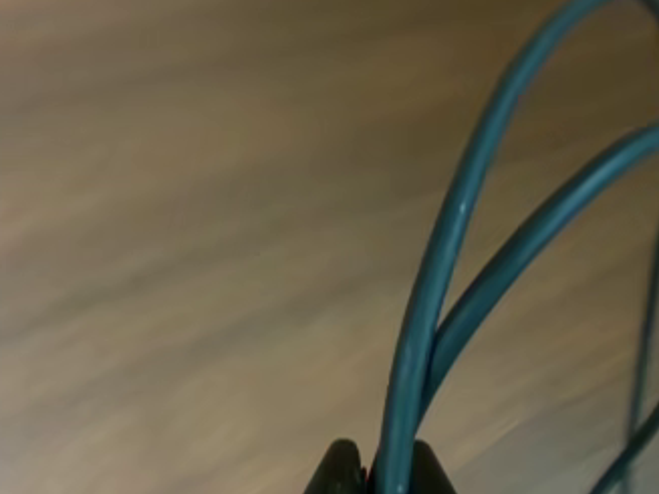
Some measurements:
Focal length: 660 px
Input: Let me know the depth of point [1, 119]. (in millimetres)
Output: About 386mm
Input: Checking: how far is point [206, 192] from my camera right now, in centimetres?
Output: About 38.1cm
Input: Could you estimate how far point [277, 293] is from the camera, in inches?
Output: About 14.1in
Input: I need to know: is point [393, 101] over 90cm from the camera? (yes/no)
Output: No
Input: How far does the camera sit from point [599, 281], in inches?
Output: About 15.0in
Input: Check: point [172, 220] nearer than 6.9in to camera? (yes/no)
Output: No
